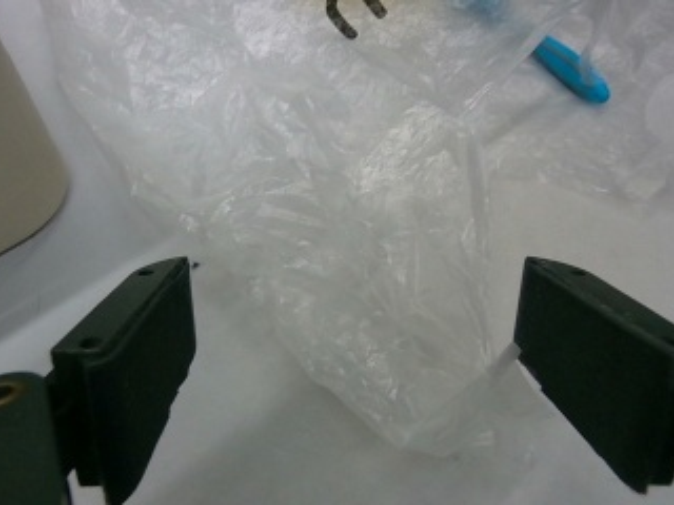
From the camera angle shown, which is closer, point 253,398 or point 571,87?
point 253,398

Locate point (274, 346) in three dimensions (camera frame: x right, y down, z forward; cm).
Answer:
(-2.1, 3.1, 15.3)

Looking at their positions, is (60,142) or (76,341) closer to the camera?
(76,341)

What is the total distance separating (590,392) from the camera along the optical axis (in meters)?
0.080

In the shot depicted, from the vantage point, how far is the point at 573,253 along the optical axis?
17.9 cm

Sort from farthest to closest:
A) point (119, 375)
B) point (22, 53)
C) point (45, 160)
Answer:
point (22, 53), point (45, 160), point (119, 375)

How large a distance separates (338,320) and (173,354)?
7.6 centimetres

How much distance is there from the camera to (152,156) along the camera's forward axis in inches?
7.66

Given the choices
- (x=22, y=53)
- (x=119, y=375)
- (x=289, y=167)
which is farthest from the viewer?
(x=22, y=53)

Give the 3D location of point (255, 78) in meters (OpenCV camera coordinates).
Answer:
(-0.040, -0.085, 0.223)

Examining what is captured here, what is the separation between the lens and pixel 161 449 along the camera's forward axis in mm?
134

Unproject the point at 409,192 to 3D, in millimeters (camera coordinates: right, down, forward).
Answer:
(29, -24, 186)

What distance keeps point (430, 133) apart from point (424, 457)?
5.32 inches

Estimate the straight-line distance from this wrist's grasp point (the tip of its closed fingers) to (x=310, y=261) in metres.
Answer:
0.056

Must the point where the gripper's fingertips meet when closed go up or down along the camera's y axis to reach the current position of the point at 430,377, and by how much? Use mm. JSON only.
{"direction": "down", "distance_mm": 31}

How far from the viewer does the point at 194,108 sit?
211 millimetres

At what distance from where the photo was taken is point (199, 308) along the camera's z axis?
0.521 ft

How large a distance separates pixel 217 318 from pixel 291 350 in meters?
0.028

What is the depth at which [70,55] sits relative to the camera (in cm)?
22.8

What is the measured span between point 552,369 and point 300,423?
79mm

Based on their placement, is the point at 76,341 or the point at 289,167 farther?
the point at 289,167

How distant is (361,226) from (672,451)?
121 mm

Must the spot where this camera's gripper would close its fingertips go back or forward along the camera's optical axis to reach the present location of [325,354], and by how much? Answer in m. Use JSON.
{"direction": "forward", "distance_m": 0.037}

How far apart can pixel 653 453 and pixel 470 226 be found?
12.0 cm

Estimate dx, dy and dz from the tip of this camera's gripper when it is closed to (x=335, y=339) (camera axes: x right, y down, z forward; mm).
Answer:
(-6, 21, 38)

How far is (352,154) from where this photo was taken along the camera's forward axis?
0.646 feet

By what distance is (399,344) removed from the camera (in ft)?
0.484
